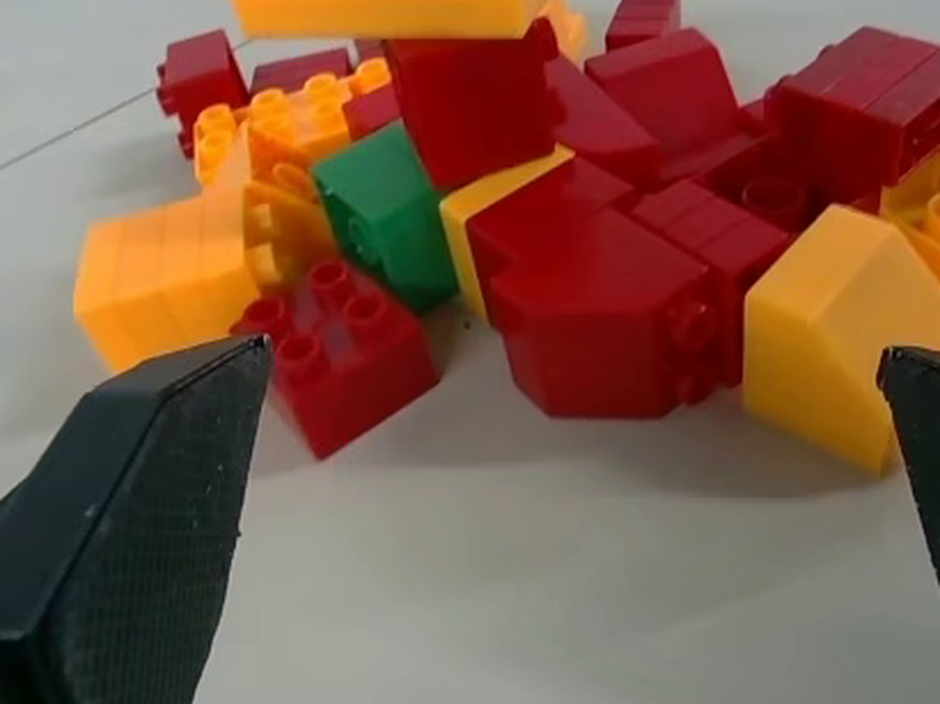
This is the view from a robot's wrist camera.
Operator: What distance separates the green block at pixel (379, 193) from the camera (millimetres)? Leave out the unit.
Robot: 195
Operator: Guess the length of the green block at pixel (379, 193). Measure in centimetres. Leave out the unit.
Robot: 4.2
